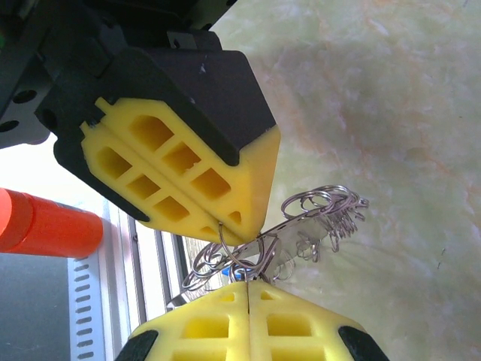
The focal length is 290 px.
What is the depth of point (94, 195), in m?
0.35
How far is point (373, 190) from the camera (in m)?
0.28
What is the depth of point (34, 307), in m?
0.33
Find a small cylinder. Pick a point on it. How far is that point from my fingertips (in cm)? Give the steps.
Where the fingertips would meet: pixel (248, 295), depth ≈ 9.3 cm
Small cylinder: pixel (37, 226), depth ≈ 24.6 cm
Forward = object depth - fingertip depth = 24.6 - 9.3 = 15.3 cm
Right of the fingertips ≈ -17.6 cm
Down from the fingertips ≈ 0.2 cm
Straight-line distance = sqrt(forward^2 + right^2 + down^2) = sqrt(15.3^2 + (-17.6)^2 + 0.2^2) = 23.3 cm
